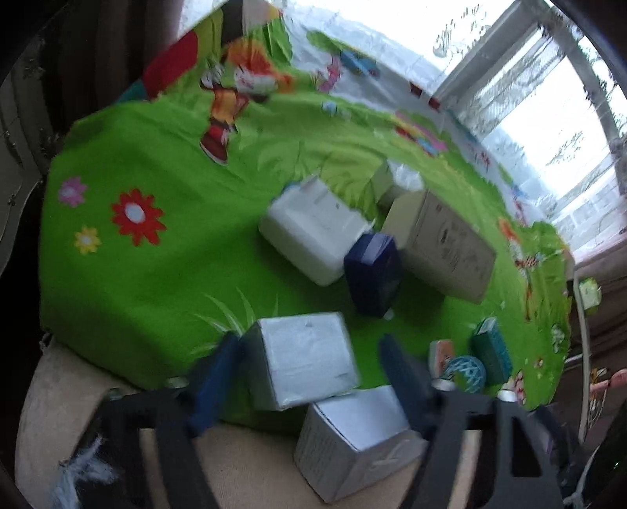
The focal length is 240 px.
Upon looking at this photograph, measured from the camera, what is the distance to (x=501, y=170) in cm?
48.5

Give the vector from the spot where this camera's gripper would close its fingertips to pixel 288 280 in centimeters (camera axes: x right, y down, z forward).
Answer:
(-1.3, -2.9, 2.0)

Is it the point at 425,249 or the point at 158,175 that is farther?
the point at 425,249

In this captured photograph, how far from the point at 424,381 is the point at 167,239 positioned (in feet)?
0.442

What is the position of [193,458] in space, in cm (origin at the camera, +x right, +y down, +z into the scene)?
(-2.9, 4.8, 4.2)

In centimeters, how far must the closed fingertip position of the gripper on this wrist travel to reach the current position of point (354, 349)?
4.1

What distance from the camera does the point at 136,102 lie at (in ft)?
0.344

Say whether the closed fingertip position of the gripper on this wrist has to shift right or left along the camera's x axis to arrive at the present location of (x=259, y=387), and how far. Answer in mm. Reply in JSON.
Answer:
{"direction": "left", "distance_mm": 22}

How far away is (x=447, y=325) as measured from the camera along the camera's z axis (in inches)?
7.76

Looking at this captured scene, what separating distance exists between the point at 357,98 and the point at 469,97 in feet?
1.073

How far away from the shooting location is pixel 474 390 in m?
0.116

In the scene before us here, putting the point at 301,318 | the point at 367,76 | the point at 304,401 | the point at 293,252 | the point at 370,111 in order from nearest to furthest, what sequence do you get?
the point at 304,401
the point at 301,318
the point at 293,252
the point at 370,111
the point at 367,76

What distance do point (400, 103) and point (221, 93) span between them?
0.414 meters

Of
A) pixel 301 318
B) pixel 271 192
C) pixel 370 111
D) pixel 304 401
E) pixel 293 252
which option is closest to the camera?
pixel 304 401

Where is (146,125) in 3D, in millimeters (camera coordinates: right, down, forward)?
(-106, -95, 109)

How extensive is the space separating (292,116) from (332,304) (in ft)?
0.640

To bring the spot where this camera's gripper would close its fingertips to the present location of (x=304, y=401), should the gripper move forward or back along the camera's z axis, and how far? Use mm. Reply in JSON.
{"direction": "back", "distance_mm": 41}

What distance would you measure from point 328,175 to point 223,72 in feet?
0.586

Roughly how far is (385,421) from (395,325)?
0.310 ft

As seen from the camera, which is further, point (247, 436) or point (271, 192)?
point (271, 192)

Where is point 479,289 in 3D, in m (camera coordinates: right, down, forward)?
(0.137, 0.015, 0.160)

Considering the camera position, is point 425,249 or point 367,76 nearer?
point 425,249

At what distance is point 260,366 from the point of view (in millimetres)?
96

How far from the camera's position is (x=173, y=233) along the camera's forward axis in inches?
4.48

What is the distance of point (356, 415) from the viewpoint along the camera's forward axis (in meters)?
0.090

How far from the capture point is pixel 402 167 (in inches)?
8.37

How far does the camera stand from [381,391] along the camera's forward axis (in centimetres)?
11.0
